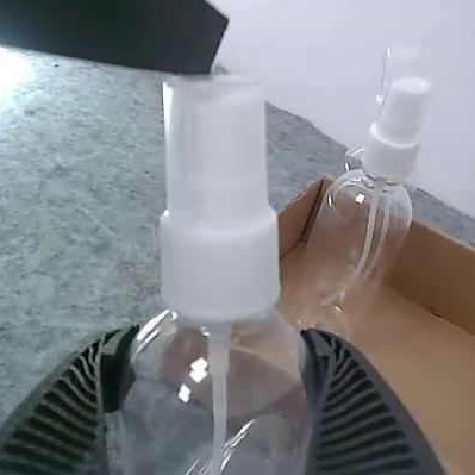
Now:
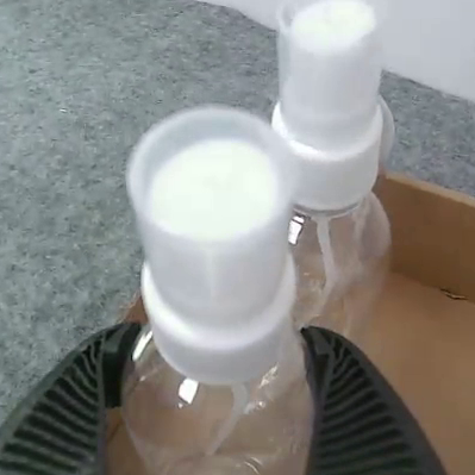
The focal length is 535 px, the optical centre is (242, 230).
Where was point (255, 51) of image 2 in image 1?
[316, 147]
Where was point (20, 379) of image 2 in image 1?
[146, 283]
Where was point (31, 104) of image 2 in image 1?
[161, 140]
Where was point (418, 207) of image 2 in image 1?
[420, 239]
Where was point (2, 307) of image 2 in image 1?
[136, 244]
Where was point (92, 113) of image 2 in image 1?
hidden
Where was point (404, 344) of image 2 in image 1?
[396, 330]
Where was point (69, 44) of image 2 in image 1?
hidden
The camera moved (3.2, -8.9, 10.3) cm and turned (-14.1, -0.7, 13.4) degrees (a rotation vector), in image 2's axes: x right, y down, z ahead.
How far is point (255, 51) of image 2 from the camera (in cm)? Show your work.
Same point in image 1: (316, 147)
Lens distortion: small
With the camera's turn undone = (316, 147) rotated by (14.1, 0.7, -13.4) degrees = (289, -13)
Shift in y = -13 - 51 = -64 px
Pixels from centre = -13 - 230 = -243 px
Depth = (focal length * move down - pixels from centre * move ahead) / shift = (535 * (-8.9) - (-243) * 10.3) / (-64) = (-4761.5 - (-2502.9)) / (-64) = -2258.6 / (-64) = 35.3 cm
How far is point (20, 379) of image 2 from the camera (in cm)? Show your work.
Same point in image 1: (146, 283)
Lens distortion: small
With the camera's turn undone = (146, 283) rotated by (14.1, 0.7, -13.4) degrees = (152, 172)
Shift in y = 172 - 379 = -207 px
Pixels from centre = 172 - 230 = -58 px
Depth = (focal length * move down - pixels from centre * move ahead) / shift = (535 * (-8.9) - (-58) * 10.3) / (-207) = (-4761.5 - (-597.4)) / (-207) = -4164.1 / (-207) = 20.1 cm
